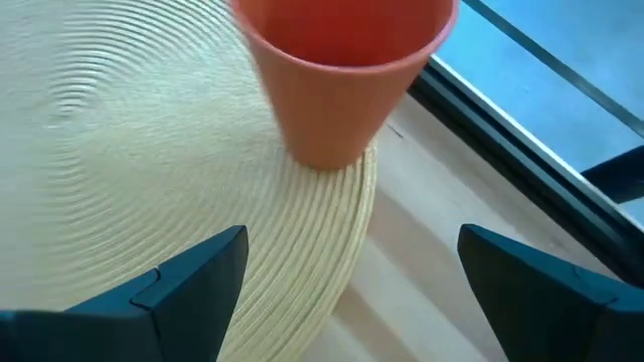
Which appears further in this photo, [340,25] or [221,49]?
[221,49]

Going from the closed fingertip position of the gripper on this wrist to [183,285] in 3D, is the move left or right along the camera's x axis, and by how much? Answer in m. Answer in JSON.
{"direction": "left", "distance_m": 0.040}

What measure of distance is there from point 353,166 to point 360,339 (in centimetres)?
9.6

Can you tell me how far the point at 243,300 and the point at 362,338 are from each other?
6.4 centimetres

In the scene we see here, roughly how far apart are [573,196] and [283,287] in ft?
0.59

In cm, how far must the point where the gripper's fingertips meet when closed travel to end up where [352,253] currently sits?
7.5

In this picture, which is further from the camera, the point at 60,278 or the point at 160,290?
the point at 60,278

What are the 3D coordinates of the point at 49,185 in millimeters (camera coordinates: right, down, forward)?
(-153, 2, 178)

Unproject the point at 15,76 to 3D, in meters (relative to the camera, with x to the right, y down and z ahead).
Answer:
(-0.193, -0.065, 0.199)

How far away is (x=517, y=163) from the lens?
0.662 ft

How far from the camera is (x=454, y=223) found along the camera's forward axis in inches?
7.64

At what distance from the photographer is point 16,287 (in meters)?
0.16

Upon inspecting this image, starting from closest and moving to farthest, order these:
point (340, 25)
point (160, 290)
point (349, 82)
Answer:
point (160, 290) < point (349, 82) < point (340, 25)

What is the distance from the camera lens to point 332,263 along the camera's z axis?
0.18 meters

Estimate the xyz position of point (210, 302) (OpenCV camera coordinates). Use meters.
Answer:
(-0.028, 0.029, 0.079)

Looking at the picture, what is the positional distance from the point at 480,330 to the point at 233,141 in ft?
0.57

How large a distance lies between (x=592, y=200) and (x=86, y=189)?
0.957 ft

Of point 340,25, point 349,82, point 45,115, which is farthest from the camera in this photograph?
point 45,115

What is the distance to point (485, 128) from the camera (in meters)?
0.21

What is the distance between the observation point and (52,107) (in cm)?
19.5

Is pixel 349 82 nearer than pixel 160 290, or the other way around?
pixel 160 290

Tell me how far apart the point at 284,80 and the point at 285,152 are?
8.8cm

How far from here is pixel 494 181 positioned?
0.678 feet

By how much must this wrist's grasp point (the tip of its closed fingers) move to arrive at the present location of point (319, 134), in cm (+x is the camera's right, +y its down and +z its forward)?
(-1.5, -4.0, 3.6)

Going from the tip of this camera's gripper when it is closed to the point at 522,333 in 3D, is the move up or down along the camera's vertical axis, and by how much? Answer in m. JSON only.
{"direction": "down", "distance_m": 0.018}

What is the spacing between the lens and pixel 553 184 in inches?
7.72

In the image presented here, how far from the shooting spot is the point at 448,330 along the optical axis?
17.2cm
